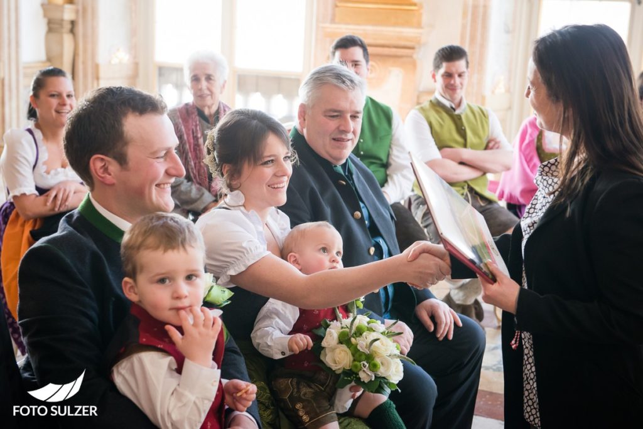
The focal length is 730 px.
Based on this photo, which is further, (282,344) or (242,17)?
(242,17)

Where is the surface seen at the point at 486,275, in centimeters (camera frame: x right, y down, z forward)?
(44, 16, 194)

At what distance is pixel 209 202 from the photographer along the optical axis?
3998 millimetres

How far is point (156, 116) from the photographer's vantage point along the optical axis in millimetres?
1849

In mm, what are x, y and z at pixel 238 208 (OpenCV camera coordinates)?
(-253, -18, 2205)

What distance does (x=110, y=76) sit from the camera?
274 inches

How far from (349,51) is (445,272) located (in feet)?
8.19

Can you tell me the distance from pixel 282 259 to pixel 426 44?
14.3ft

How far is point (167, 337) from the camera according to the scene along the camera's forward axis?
157 cm

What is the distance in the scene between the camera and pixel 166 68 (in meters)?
7.39

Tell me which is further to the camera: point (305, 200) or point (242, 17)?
point (242, 17)

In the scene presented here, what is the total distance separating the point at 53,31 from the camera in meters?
6.68

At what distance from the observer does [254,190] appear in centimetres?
222

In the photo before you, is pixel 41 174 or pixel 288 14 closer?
pixel 41 174

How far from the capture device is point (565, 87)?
2.02m

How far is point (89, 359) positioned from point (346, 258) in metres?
1.12

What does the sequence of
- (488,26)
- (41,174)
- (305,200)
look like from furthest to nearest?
(488,26), (41,174), (305,200)

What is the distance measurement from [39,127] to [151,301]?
2.43 m

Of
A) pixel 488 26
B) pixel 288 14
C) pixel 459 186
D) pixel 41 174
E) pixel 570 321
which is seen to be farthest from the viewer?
pixel 288 14

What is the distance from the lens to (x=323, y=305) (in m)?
2.02

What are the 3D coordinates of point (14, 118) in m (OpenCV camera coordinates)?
(-2.57, -0.80, 6.08)

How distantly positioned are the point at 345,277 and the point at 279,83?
5.46m

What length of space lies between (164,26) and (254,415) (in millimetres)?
6198
